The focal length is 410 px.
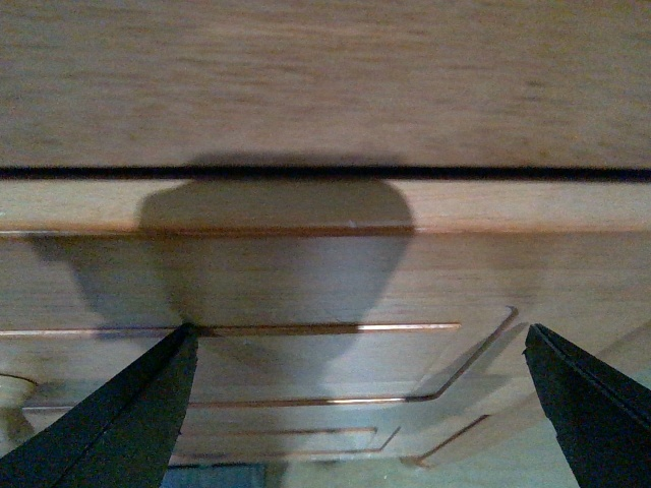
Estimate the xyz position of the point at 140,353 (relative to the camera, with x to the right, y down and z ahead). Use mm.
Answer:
(-50, 28, 108)

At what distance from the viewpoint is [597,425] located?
0.078 meters

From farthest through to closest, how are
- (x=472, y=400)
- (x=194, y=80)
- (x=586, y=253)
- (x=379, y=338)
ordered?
(x=472, y=400), (x=379, y=338), (x=586, y=253), (x=194, y=80)

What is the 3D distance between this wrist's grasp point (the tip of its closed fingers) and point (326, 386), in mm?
45

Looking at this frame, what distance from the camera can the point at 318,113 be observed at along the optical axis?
6.0 centimetres

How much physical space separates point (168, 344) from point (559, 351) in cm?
8.5

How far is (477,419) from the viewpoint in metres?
0.191

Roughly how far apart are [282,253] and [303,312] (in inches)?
1.04

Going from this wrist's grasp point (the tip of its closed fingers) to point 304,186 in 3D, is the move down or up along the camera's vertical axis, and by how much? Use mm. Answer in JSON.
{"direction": "up", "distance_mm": 33}

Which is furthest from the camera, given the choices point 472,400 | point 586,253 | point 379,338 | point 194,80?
point 472,400

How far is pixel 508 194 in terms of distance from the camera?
0.071 metres

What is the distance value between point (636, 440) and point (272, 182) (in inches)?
3.04

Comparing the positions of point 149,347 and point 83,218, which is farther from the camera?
point 149,347

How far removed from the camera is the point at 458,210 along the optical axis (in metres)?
0.069

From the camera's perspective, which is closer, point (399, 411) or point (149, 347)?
point (149, 347)

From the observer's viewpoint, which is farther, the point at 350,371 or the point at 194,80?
the point at 350,371

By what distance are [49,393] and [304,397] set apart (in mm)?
83

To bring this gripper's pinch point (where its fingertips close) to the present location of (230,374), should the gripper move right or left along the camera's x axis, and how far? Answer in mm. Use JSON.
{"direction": "left", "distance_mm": 37}

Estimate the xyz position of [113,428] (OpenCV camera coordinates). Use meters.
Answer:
(-0.036, 0.030, 0.068)

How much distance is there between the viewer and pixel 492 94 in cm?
6.0

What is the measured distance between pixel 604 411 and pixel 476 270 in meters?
0.035

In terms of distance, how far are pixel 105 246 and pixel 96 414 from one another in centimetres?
2.9

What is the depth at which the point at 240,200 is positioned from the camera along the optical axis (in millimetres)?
67

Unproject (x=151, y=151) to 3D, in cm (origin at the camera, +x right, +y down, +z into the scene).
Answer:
(-2.7, -1.5, 6.3)

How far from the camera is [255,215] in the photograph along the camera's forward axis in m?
0.066

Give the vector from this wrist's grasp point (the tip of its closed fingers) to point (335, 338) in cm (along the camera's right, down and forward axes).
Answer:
(-0.5, 0.0, 0.4)

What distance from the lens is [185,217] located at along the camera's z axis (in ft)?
0.214
